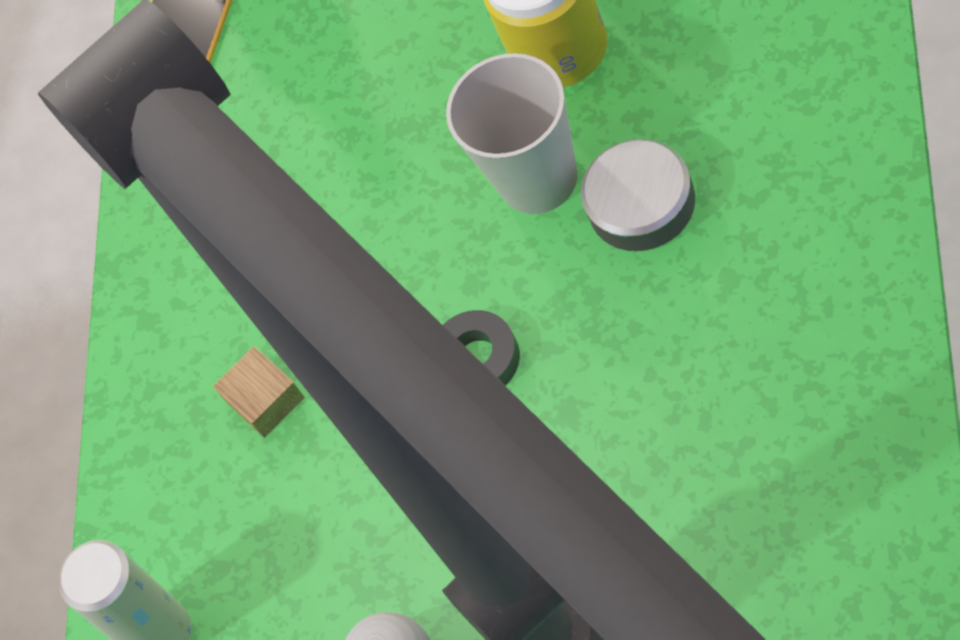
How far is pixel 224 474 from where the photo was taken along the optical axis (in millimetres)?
1771

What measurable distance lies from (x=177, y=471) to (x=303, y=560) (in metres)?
0.135

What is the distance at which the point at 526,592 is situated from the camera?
1.505m

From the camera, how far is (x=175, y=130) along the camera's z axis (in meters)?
1.051

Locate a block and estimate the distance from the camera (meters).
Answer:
[259,391], 1.762 meters

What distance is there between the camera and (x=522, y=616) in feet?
4.945

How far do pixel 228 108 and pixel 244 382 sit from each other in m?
0.277

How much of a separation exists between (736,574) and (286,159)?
0.531 meters

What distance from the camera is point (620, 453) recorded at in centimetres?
169.6

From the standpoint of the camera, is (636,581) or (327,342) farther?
(327,342)

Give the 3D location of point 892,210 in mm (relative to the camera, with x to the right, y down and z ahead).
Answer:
(312, -83, 1729)

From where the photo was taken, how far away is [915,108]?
5.783ft

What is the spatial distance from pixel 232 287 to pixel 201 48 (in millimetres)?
799

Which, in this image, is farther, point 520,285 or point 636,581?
point 520,285

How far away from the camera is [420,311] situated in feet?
3.315

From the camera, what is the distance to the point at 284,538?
5.687 feet

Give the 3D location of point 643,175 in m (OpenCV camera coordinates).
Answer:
(0.125, -0.111, 1.756)

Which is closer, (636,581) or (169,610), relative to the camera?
(636,581)
